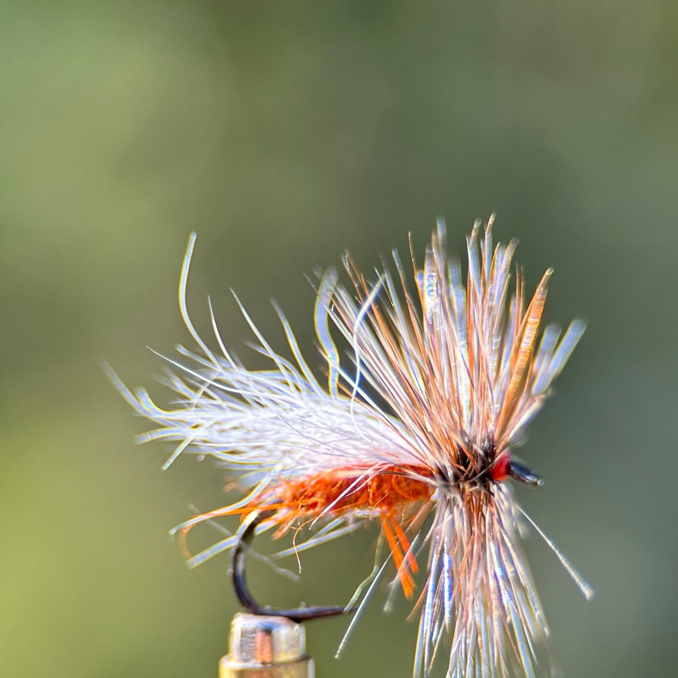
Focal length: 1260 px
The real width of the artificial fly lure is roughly two centimetres.
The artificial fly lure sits five centimetres from the camera.
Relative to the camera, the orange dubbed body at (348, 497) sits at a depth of five centimetres.
